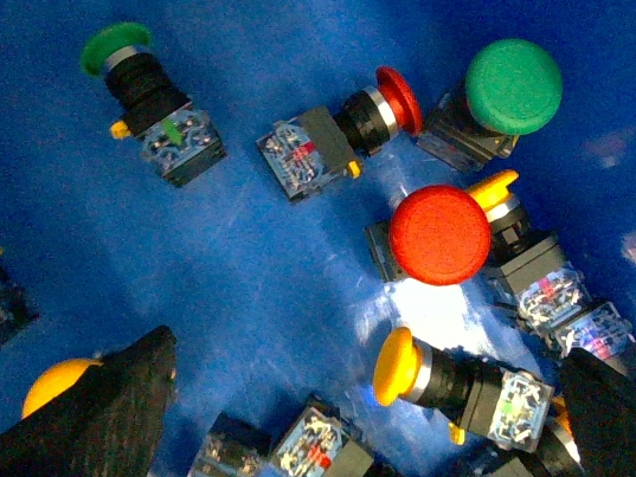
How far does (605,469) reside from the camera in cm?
8.8

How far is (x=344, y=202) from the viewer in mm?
245

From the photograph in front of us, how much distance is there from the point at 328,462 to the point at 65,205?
0.595ft

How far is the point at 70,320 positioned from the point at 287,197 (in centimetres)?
12.5

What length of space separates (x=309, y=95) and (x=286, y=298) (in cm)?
10.8

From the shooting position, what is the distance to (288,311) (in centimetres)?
23.8

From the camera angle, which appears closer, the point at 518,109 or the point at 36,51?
the point at 518,109

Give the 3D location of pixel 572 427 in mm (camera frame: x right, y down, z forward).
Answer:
(55, 41, 99)

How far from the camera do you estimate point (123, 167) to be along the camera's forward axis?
0.809 ft

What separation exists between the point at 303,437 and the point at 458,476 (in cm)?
7.7

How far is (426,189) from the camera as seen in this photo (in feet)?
0.58

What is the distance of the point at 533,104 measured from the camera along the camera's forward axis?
0.18 meters

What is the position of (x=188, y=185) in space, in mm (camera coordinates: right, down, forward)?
(-67, -27, 246)

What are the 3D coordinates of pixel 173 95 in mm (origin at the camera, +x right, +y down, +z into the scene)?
(-67, -66, 221)

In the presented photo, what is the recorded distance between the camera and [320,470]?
0.674 feet

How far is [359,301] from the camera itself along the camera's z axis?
23.9 cm

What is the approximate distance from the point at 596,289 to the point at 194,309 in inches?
7.68

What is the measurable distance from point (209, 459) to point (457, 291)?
142 millimetres

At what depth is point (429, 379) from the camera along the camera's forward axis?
0.680 ft
